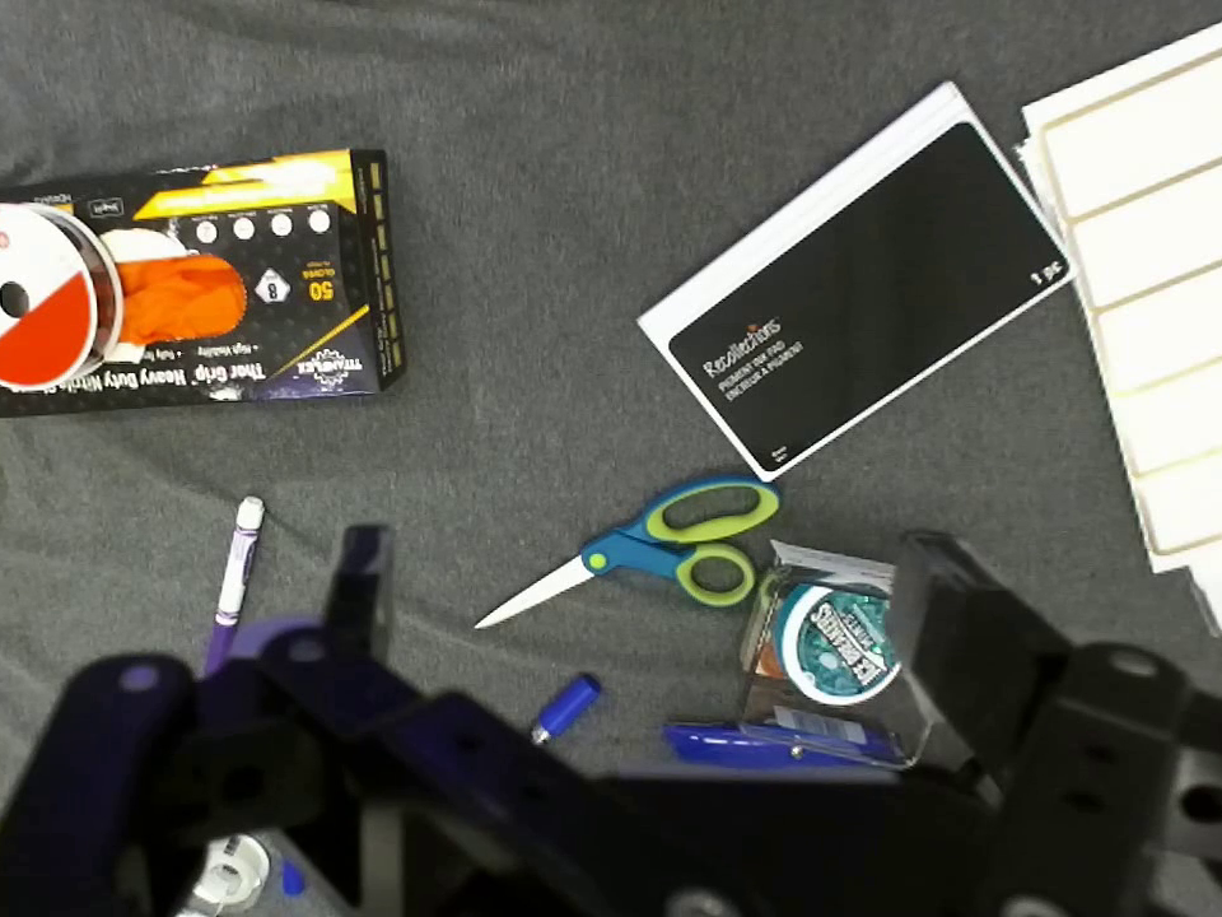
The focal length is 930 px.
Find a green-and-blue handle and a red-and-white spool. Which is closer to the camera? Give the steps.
Green-and-blue handle: at (633, 549), depth ≈ 57.7 cm
Red-and-white spool: at (27, 288), depth ≈ 50.6 cm
Comparison: 50.6 < 57.7
Answer: red-and-white spool
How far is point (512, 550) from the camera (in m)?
0.601
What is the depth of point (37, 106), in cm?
55.2
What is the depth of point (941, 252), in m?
0.505
